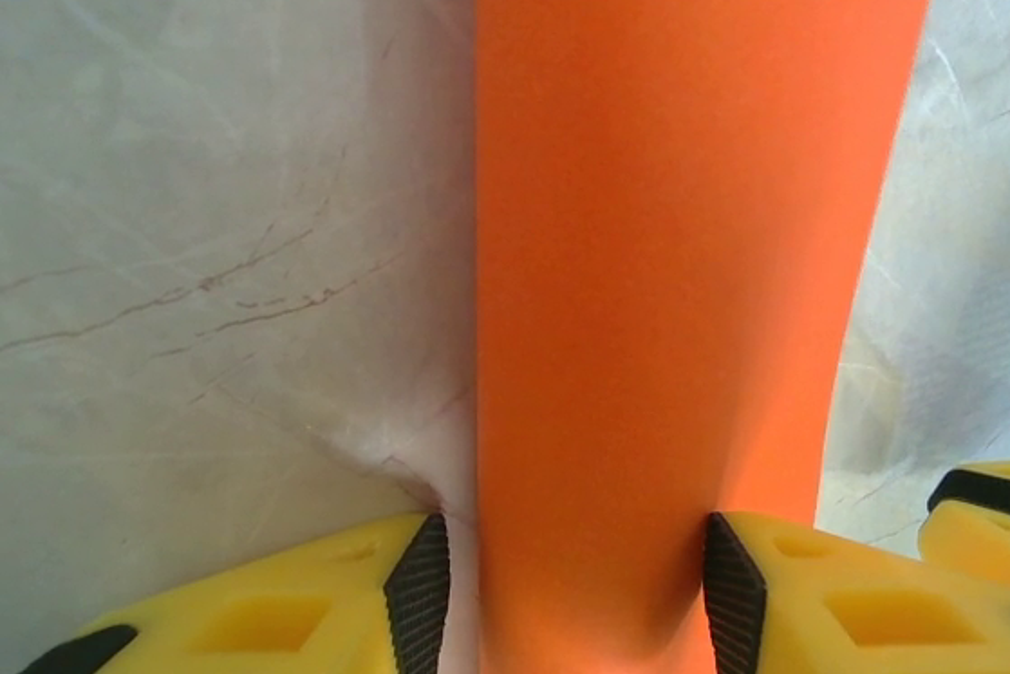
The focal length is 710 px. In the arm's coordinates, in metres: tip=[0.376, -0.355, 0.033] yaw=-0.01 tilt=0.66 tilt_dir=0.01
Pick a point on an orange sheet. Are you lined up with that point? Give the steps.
Orange sheet: pixel (700, 13)
Where the gripper would land if lowered vertically: (573, 547)
Gap right in the image ~ 0.019 m
Gap up in the image ~ 0.064 m
Image right, in the arm's axes = (cos(yaw), sin(yaw)) = (cos(-0.01), sin(-0.01)) = (1.000, -0.010)
Image up, in the arm's axes = (-sin(yaw), cos(yaw)) = (0.010, 1.000)
Move = gap right * image right + gap up * image up = 0.019 * (1.000, -0.010) + 0.064 * (0.010, 1.000) = (0.020, 0.064) m
Goal = tip + move = (0.376, -0.355) + (0.020, 0.064) = (0.396, -0.291) m
Distance to move = sqrt(0.020**2 + 0.064**2) = 0.067 m
Lined up (within 0.02 m)? 0.067 >= 0.02, so no
